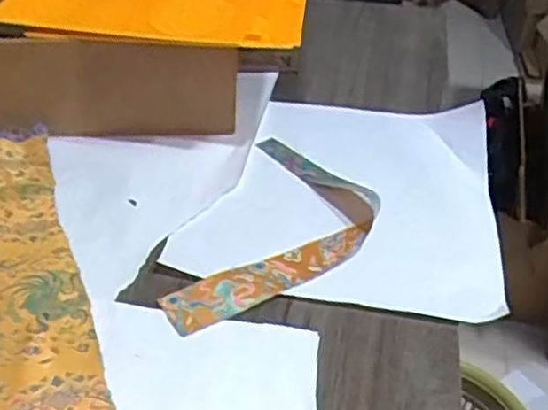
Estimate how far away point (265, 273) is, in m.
0.51
